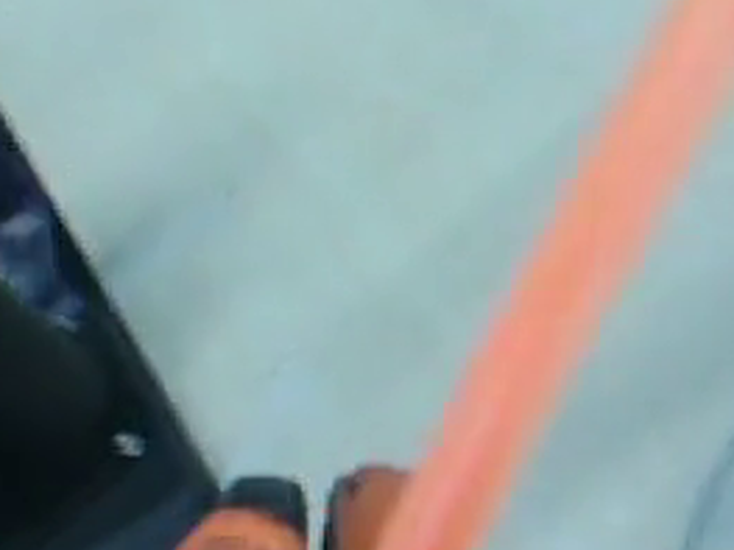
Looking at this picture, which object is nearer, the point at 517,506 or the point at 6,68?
the point at 517,506

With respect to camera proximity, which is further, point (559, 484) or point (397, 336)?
point (397, 336)

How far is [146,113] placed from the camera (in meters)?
0.664

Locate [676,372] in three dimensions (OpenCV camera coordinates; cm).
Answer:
(10.1, 3.2, 45.4)

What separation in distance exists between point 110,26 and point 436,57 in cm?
21.4

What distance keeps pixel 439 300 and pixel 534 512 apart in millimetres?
98

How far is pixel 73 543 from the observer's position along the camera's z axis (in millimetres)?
513

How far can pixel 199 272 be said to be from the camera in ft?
1.912

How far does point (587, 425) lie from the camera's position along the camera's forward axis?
1.505 feet

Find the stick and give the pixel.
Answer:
[640, 132]

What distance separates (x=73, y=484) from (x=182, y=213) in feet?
0.466

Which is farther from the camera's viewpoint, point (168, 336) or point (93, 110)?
point (93, 110)

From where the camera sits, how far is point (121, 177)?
644 millimetres

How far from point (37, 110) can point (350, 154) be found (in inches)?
8.25

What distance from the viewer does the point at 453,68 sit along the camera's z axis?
0.584m

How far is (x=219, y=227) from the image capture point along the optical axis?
23.40 inches

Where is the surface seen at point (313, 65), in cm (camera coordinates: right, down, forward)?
(-2.4, -9.6, 62.7)

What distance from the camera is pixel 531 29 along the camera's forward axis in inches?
22.63
